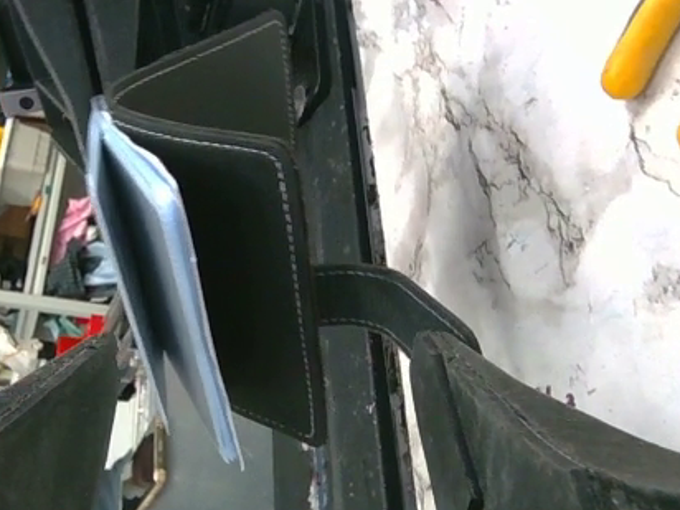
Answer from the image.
depth to the grey credit card at (160, 294): 174 mm
the surface at (65, 230) depth (from camera): 2166 mm
z offset the surface at (271, 459) from the surface at (628, 420): 224 mm
less depth (the surface at (218, 403) vs the surface at (253, 56)): the surface at (218, 403)
the surface at (5, 217) vs the surface at (532, 360) farther: the surface at (5, 217)
